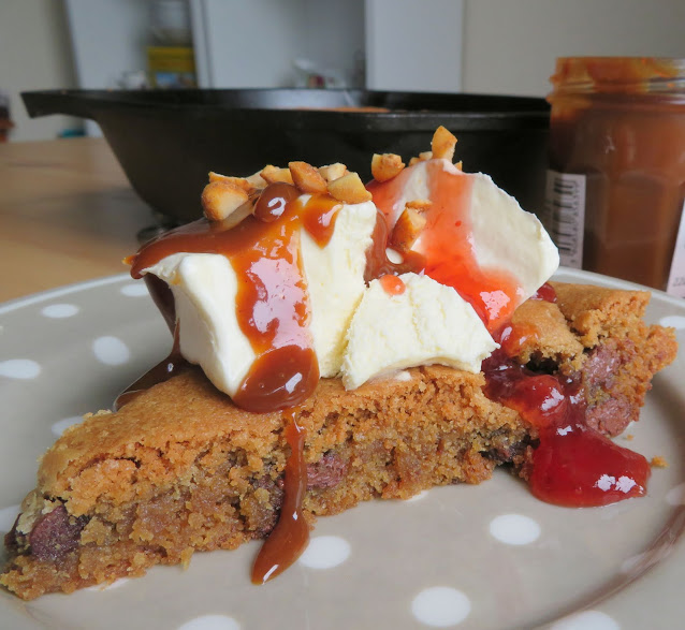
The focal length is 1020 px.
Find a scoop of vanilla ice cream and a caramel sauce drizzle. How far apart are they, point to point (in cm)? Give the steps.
Scoop of vanilla ice cream: at (220, 290), depth ~ 20.7 cm
Caramel sauce drizzle: at (267, 325), depth ~ 21.0 cm
Difference across the image ~ 1.2 cm
Depth difference = 21.0 - 20.7 = 0.3 cm
Distance = sqrt(difference across the image**2 + depth difference**2) = sqrt(1.2**2 + 0.3**2) = 1.2 cm
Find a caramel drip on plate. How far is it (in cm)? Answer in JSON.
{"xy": [291, 513], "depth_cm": 21.0}
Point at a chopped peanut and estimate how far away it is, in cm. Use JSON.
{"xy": [222, 199], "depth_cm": 21.5}
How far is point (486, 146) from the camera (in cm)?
30.1
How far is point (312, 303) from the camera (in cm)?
21.7
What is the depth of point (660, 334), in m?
0.241
